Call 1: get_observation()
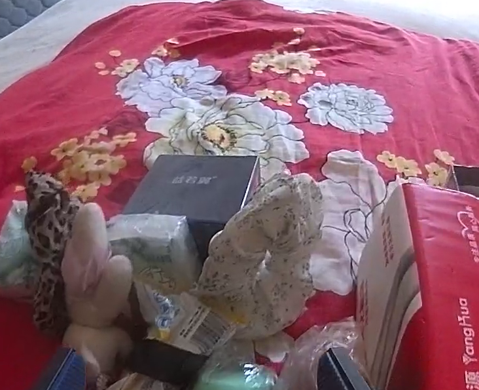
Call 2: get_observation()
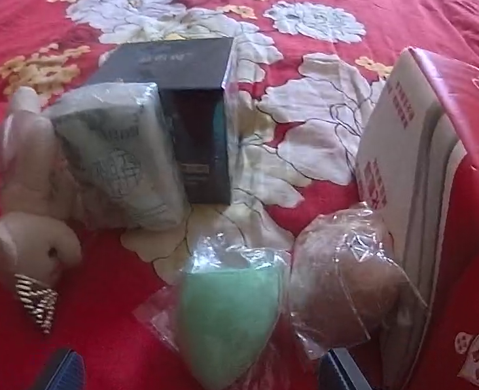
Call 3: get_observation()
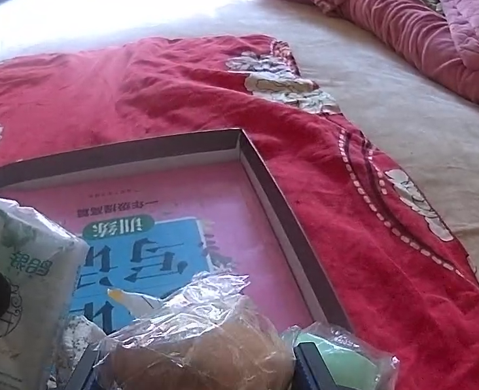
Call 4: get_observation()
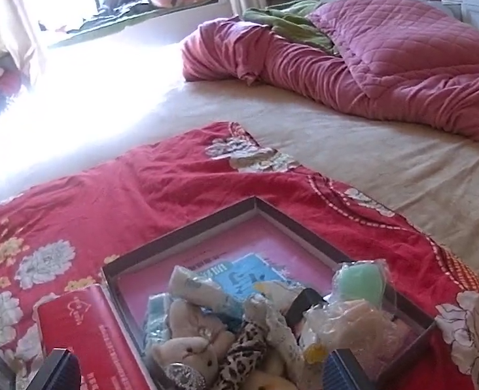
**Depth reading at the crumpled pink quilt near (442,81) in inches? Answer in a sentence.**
The depth of the crumpled pink quilt near (442,81) is 28.3 in.

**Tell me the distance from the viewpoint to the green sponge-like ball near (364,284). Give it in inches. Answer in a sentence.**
From the lens, the green sponge-like ball near (364,284) is about 13.1 in away.

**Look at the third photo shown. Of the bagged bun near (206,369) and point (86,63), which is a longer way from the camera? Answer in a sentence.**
Of the two, the bagged bun near (206,369) and point (86,63), the farther is point (86,63).

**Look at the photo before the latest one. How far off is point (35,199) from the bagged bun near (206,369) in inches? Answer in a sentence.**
The segment joining the bagged bun near (206,369) and point (35,199) has a length of 10.0 in.

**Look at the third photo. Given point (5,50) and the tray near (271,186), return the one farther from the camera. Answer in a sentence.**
Measured from the camera, the farther of point (5,50) and the tray near (271,186) is point (5,50).

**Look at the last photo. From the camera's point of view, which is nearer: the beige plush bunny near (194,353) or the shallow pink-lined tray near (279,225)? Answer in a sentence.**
For the beige plush bunny near (194,353) versus the shallow pink-lined tray near (279,225), closer to the camera is the beige plush bunny.

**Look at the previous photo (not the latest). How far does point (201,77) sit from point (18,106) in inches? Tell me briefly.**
From point (18,106) to point (201,77) it is 9.7 in.

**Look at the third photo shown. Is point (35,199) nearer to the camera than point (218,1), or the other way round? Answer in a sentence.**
Comparing how far point (218,1) and point (35,199) are from the camera, the nearer is point (35,199).

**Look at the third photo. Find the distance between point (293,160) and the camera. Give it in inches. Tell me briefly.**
Point (293,160) lies at roughly 13.6 in from the camera.

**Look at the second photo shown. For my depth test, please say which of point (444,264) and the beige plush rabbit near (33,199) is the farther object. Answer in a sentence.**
For point (444,264) versus the beige plush rabbit near (33,199), the deeper object is the beige plush rabbit near (33,199).

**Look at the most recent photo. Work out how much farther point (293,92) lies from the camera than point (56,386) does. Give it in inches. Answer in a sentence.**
Taking point (56,386) as the reference, point (293,92) is farther away by 37.4 in.

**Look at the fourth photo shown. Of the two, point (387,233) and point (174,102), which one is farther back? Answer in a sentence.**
Of point (387,233) and point (174,102), the more distant from the viewpoint is point (174,102).

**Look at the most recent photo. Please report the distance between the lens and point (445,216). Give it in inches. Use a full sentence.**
The distance between the camera and point (445,216) comes out to 19.0 in.

